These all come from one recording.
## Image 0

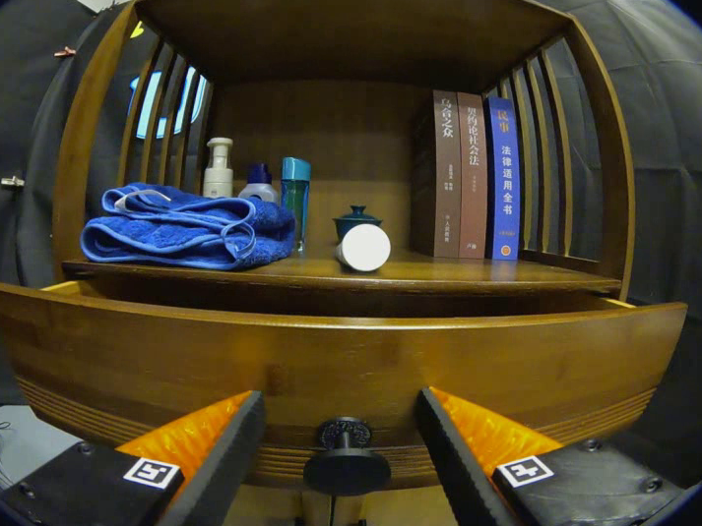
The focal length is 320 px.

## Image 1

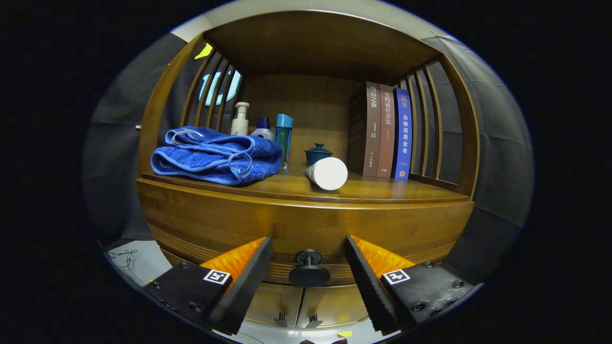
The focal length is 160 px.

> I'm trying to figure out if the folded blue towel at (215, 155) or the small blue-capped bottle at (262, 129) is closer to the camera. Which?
The folded blue towel.
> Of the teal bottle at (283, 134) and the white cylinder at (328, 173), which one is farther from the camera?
The teal bottle.
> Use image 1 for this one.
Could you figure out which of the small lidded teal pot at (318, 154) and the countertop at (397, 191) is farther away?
The small lidded teal pot.
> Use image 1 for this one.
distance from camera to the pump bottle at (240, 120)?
33.3 cm.
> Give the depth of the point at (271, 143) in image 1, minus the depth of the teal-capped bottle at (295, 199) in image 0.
-18.5 cm.
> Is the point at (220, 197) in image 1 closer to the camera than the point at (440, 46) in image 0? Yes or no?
Yes.
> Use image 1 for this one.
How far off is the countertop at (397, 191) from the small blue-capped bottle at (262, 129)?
32.7 cm.
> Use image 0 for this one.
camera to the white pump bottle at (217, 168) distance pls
41.5 cm.
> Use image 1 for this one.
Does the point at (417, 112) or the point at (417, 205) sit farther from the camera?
The point at (417, 112).
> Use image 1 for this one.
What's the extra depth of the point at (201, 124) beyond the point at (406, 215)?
15.2 cm.
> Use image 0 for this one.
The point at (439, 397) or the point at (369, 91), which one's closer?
The point at (439, 397).
